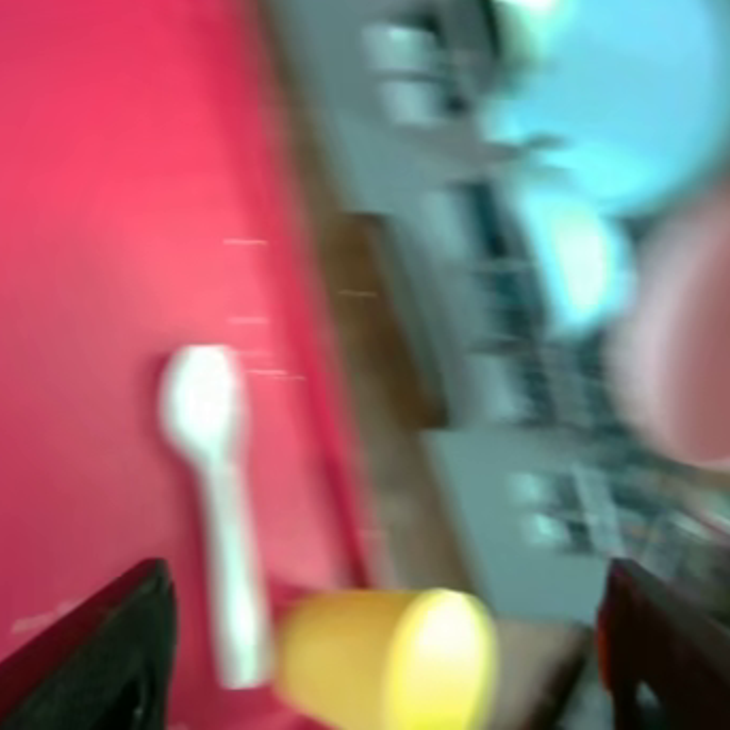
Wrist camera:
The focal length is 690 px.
fingertip-to-spoon near (203, 401) distance = 9 inches
